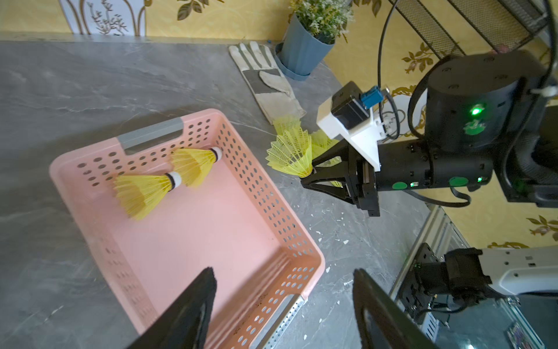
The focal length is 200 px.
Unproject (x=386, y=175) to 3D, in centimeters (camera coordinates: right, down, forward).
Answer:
(11.6, 0.7, 21.3)

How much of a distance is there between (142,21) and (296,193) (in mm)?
476

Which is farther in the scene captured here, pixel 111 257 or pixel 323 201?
pixel 323 201

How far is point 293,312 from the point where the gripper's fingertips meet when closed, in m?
0.19

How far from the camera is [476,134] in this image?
0.489 feet

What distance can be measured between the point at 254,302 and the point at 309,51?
0.55 m

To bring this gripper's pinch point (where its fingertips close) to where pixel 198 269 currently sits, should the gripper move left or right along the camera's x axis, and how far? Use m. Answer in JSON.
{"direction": "left", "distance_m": 0.121}

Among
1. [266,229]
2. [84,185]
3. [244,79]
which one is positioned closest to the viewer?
[84,185]

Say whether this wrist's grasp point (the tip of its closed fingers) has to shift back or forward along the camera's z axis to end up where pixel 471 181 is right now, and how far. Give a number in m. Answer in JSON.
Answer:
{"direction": "forward", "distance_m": 0.078}

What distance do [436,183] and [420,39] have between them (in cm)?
59.9

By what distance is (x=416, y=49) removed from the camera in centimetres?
59.2

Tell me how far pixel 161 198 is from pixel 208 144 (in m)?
0.13

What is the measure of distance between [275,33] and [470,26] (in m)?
0.53

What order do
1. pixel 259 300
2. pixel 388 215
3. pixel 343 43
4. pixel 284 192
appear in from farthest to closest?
pixel 343 43
pixel 388 215
pixel 284 192
pixel 259 300

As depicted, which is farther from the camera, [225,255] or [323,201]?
[323,201]

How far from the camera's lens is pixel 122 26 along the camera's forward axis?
0.40m

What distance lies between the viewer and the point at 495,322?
0.54 metres

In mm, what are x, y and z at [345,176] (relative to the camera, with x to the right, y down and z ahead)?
(77, 9, 232)

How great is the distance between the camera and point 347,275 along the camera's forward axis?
0.40 meters

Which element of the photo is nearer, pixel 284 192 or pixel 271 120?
pixel 284 192

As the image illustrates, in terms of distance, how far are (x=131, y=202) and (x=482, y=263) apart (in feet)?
1.98

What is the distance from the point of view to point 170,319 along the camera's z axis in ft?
0.21

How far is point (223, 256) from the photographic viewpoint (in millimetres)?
310

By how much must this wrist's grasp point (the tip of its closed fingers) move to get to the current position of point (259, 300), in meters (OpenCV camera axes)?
(-0.033, 0.143, 0.210)

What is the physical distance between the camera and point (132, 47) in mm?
394

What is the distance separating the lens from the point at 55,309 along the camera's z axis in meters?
0.21

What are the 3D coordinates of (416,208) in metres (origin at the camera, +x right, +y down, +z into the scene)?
(0.428, 0.118, 0.611)
